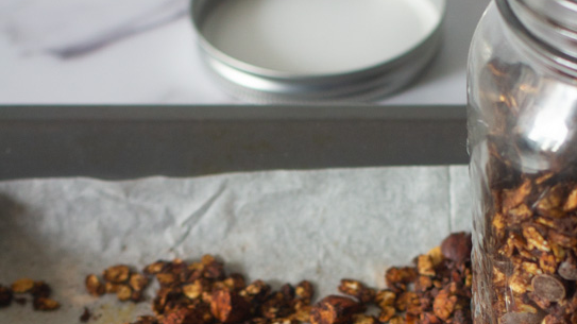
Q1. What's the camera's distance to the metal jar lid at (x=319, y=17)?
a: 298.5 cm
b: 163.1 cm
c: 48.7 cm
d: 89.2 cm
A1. c

